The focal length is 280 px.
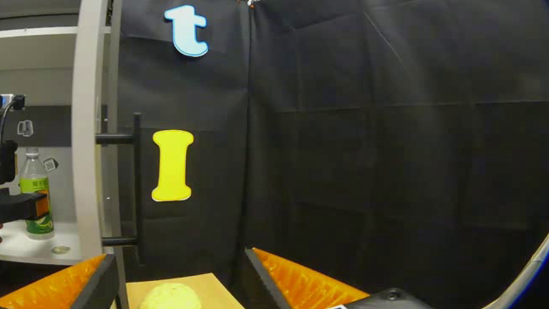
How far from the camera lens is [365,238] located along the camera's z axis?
83.6cm

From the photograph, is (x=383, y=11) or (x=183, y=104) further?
(x=183, y=104)

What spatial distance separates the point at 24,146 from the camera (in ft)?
1.56

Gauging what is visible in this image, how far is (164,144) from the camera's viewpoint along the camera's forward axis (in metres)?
1.00

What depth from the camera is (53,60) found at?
43.3 centimetres

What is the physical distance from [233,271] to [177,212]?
0.48m

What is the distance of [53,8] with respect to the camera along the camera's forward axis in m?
0.41

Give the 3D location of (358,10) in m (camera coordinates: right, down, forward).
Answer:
(0.351, -0.546, 0.827)

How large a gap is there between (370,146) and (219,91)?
68.7 cm

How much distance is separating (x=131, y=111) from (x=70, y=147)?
15.34 inches

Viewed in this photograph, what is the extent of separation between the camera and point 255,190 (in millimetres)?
1181

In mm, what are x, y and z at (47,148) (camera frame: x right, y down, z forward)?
(-569, -5, 516)

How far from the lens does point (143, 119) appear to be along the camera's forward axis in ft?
3.07

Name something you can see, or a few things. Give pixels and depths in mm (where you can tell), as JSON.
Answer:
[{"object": "bottle", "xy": [36, 171], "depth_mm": 381}, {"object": "dark bar handle", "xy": [137, 181]}, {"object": "round yellow coaster", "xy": [170, 306], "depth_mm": 569}]

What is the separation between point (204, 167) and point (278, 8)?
0.90 meters

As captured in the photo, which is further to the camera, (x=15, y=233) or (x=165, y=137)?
(x=165, y=137)

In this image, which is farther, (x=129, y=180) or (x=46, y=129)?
(x=129, y=180)

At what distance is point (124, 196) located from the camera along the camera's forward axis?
2.943 ft
